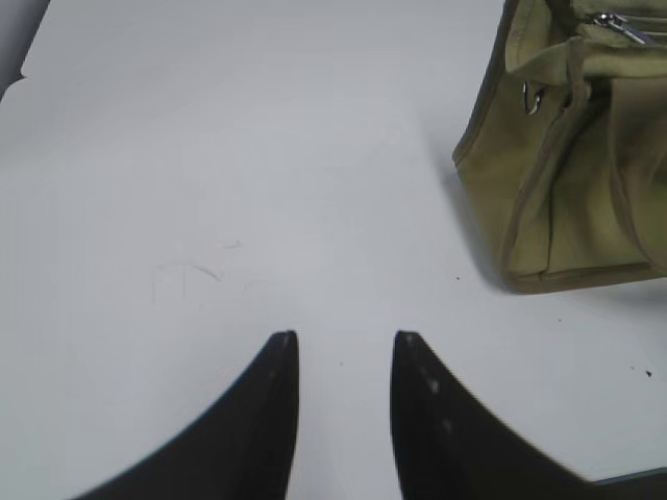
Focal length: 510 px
Relative to the camera, the point at [324, 195] sits at a depth of 20.0 inches.
The point at [128, 346] lies at roughly 15.9 inches from the camera.
The estimated depth of the point at [114, 459] from the camera is 13.7 inches.
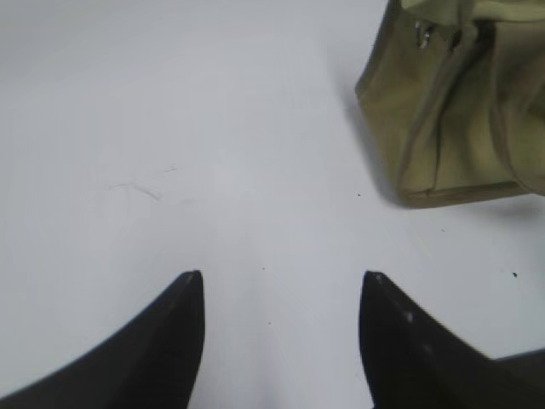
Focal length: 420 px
Relative to the camera, the point at [29, 169] sits at a depth of 17.7 inches.
The point at [500, 244] lies at roughly 15.3 inches from the camera.
The estimated depth of the point at [459, 52] from the camera is 11.5 inches.
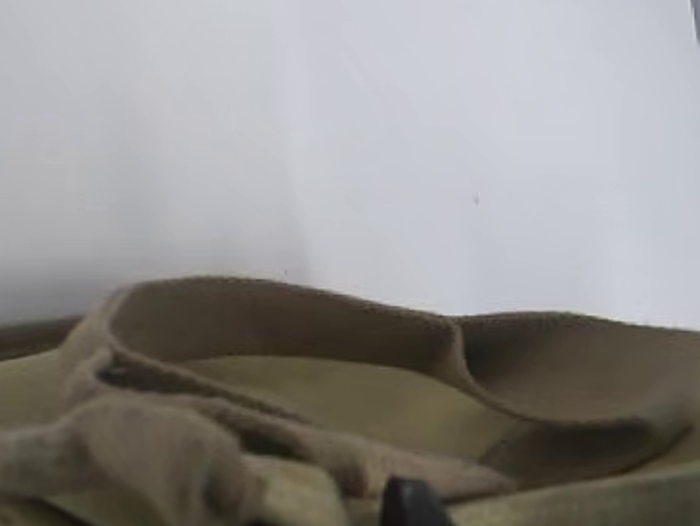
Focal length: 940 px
Relative to the camera, the point at [138, 197] sits at a depth of 13.2 inches.
The point at [21, 153] lies at roughly 12.1 inches from the camera.
The estimated depth of the point at [549, 222] from the camera is 20.6 inches.
